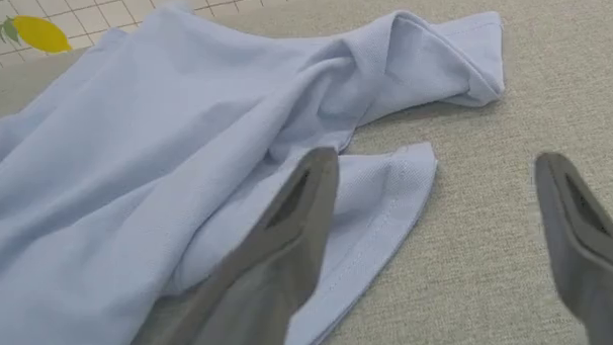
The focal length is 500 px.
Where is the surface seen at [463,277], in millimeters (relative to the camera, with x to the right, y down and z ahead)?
(64, 44, 202)

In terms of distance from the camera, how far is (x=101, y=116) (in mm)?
328

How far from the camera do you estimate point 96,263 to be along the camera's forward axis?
23.1cm

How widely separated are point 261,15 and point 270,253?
39.6 centimetres

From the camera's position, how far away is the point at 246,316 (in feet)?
0.236

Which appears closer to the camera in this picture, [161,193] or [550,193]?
[550,193]

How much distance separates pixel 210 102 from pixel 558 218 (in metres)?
0.243

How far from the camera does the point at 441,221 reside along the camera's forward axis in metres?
0.223

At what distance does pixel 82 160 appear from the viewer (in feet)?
0.977

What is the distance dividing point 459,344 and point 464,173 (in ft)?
0.271

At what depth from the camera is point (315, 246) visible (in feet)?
0.289

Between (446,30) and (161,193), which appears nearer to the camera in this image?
(161,193)

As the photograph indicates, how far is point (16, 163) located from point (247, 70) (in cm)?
13.5

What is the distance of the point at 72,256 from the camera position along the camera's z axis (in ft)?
0.777

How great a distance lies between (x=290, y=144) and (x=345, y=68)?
0.047 metres

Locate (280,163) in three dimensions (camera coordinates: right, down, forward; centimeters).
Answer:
(-1.2, -0.5, 25.0)

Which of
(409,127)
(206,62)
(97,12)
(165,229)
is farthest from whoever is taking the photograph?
(97,12)

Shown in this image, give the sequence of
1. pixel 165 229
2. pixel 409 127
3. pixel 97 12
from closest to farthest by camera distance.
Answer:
1. pixel 165 229
2. pixel 409 127
3. pixel 97 12

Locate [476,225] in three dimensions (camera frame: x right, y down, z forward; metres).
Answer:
(0.075, 0.024, 0.216)

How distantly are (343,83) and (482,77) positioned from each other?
0.240 ft

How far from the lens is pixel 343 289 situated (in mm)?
210

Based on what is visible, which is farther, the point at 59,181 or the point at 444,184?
the point at 59,181

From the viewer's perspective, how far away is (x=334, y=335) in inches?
8.12
